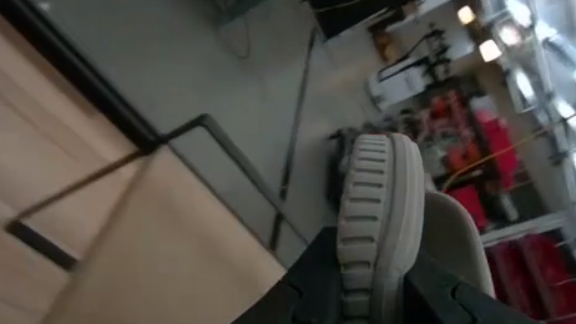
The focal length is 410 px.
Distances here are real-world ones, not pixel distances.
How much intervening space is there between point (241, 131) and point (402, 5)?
119.73 inches

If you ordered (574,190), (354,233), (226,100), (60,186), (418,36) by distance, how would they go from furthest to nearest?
(418,36) > (574,190) > (226,100) > (60,186) > (354,233)

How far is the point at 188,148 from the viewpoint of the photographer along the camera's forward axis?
1977mm

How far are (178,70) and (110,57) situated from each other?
0.439 metres

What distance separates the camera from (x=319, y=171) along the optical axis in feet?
10.917

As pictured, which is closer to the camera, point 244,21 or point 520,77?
point 244,21

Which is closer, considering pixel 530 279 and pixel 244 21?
pixel 244 21

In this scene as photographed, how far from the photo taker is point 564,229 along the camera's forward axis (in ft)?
14.021

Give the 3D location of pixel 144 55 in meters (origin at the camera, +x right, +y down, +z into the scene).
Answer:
(-0.661, -0.490, 1.946)

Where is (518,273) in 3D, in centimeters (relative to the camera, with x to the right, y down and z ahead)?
(267.7, 129.9, 442.5)

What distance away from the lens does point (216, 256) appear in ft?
0.779

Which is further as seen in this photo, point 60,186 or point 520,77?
point 520,77

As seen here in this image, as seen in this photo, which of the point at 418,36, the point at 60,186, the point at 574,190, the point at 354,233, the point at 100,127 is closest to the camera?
the point at 354,233

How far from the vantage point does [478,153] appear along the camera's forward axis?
276.3 cm

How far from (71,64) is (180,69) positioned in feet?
6.087

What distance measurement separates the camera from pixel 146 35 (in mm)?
2023

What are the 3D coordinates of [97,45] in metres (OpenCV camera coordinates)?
(-0.764, -0.468, 1.714)

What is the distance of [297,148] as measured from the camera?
10.117ft

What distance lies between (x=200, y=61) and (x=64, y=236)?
2.157 metres

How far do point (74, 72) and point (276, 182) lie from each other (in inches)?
87.89

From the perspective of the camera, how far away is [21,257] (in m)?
0.292

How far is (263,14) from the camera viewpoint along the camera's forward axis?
353.5 cm

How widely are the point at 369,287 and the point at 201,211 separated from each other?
17.6cm
